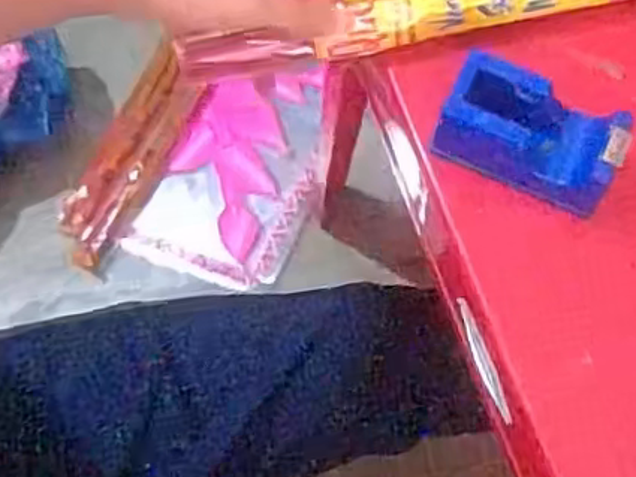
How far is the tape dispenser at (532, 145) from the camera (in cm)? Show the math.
Edges: (448, 93), (620, 168)
Real size ≈ 10.7 cm
Size in pixels = √((620 - 448)² + (168 - 93)²) = 188 px
Focal length ≈ 850 px
Distance = focal length · real size / size in pixels = 850 · 10.7 / 188 = 48.4 cm
